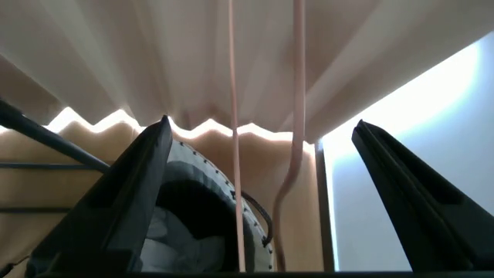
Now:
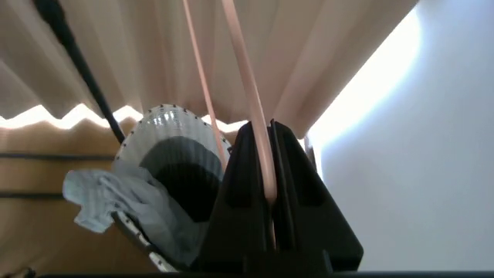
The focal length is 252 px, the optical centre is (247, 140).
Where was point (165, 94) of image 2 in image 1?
[160, 103]
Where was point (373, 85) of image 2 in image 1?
[404, 107]
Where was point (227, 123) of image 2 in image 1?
[229, 128]
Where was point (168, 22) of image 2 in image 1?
[158, 37]
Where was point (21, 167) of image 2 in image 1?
[9, 178]
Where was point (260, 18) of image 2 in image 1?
[274, 35]
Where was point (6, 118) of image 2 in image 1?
out of view
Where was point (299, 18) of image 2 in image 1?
[324, 35]
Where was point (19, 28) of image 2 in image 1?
out of view
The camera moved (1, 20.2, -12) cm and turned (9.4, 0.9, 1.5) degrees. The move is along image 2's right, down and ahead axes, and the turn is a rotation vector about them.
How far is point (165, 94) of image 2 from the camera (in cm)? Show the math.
Match in image 1: (160, 103)
Lens distortion: small
Corrected for the turn = (160, 103) rotated by (-9.4, -0.9, -1.5) degrees = (156, 147)
Shift in y = 147 - 94 = 53 px
Pixels from centre = 147 - 140 = 7 px
Depth = (focal length * move down - pixels from centre * move ahead) / shift = (252 * 20.2 - 7 * (-12)) / 53 = (5090.4 - (-84)) / 53 = 5174.4 / 53 = 97.6 cm
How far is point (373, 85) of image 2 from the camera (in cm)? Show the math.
Match in image 1: (404, 107)
Lens distortion: small
Corrected for the turn = (404, 107) rotated by (-9.4, -0.9, -1.5) degrees = (397, 145)
Shift in y = 145 - 85 = 60 px
Pixels from centre = 145 - 140 = 5 px
Depth = (focal length * move down - pixels from centre * move ahead) / shift = (252 * 20.2 - 5 * (-12)) / 60 = (5090.4 - (-60)) / 60 = 5150.4 / 60 = 85.8 cm
